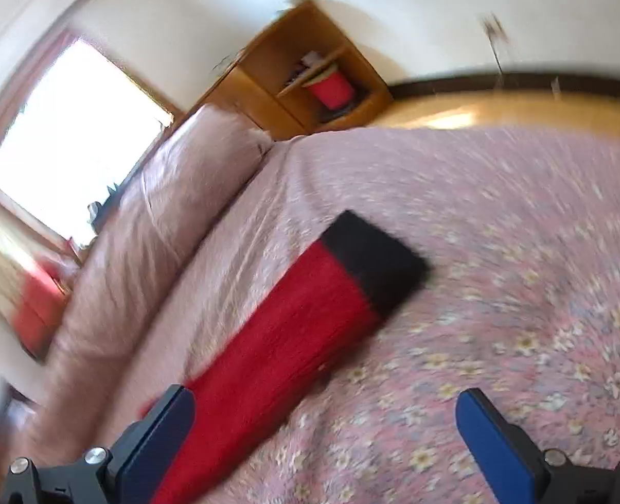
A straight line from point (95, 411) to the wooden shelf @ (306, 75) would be 1724 mm long.
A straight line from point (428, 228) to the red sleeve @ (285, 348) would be 126 mm long.
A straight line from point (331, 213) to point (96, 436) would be 659 mm long.
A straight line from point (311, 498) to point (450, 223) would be 186 mm long.
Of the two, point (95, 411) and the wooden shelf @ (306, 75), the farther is the wooden shelf @ (306, 75).
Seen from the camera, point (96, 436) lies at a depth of 470 mm.
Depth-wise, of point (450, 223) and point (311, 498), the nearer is point (311, 498).
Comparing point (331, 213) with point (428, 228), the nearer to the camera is point (428, 228).
